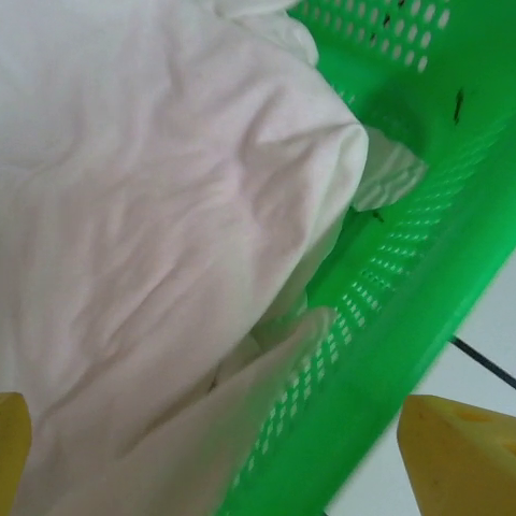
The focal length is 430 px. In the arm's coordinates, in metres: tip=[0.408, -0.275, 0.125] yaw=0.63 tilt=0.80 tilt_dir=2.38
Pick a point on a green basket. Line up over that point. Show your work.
Green basket: pixel (399, 70)
Spot straight below the gripper: (243, 409)
Gap right in the picture ≈ 0.082 m
Gap up in the picture ≈ 0.165 m
Picture right, in the arm's axes = (cos(yaw), sin(yaw)) = (cos(0.63), sin(0.63)) = (0.808, 0.589)
Picture up, in the arm's axes = (-sin(yaw), cos(yaw)) = (-0.589, 0.808)
Move = gap right × picture right + gap up × picture up = 0.082 × (0.808, 0.589) + 0.165 × (-0.589, 0.808) = (-0.031, 0.182) m
New position = tip + move = (0.408, -0.275) + (-0.031, 0.182) = (0.377, -0.093) m
Distance to move = √((-0.031)² + 0.182²) = 0.185 m
Lined up to begin with (within 0.02 m)? 0.185 ≥ 0.02, so no
